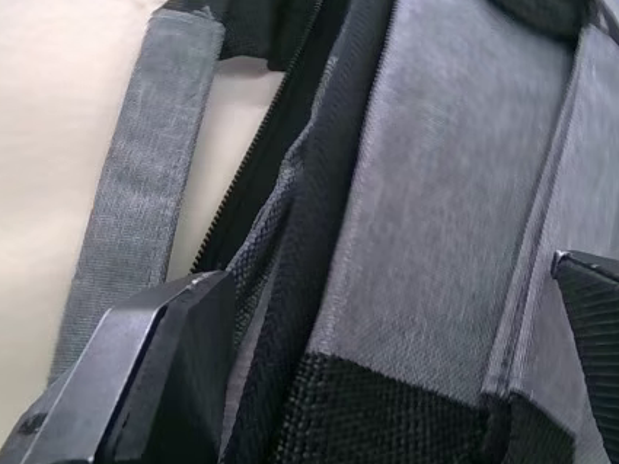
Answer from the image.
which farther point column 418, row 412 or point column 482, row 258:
Point column 482, row 258.
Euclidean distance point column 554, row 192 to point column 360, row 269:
4.1 centimeters.
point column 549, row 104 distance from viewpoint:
12.1 centimeters.
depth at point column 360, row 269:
10.3 centimeters.
